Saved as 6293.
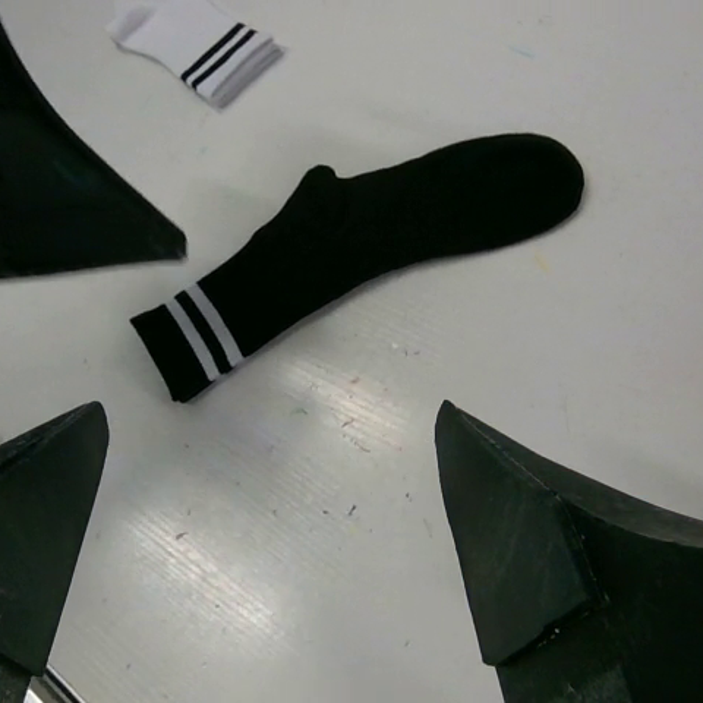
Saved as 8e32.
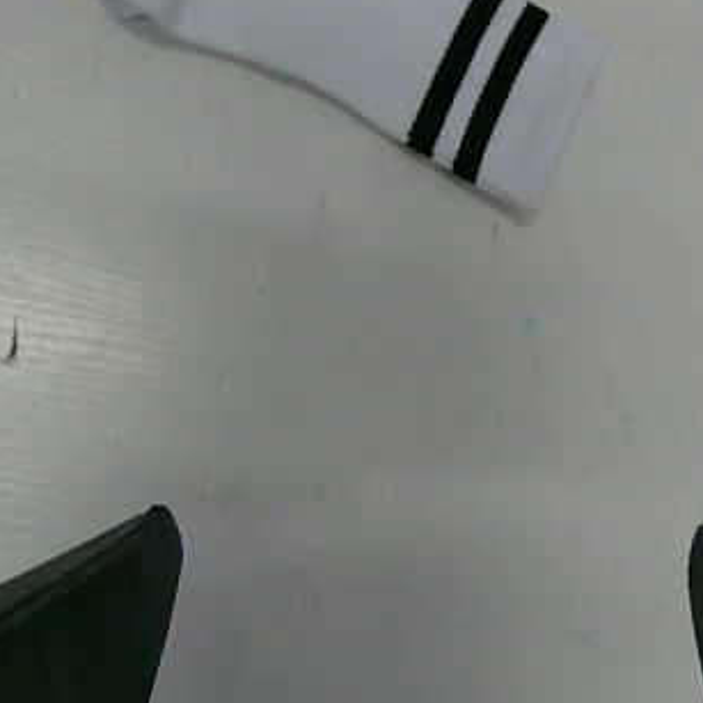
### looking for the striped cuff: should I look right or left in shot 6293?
left

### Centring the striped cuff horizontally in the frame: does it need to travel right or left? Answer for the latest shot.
left

